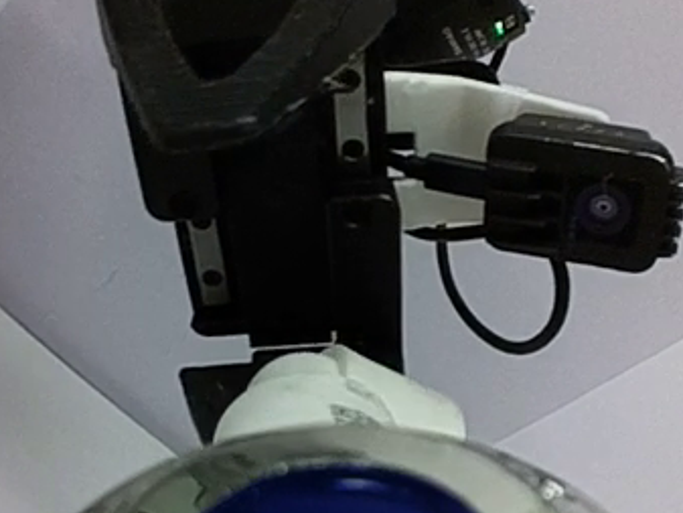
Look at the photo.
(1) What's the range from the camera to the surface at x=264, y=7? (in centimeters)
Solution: 14.0 cm
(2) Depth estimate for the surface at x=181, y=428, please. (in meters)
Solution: 0.857 m
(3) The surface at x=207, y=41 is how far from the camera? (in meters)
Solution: 0.143 m
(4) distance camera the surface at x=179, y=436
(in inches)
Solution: 34.0 in
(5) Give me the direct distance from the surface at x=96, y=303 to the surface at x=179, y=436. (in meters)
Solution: 0.222 m
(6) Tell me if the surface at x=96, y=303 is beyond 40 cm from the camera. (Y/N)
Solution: Y
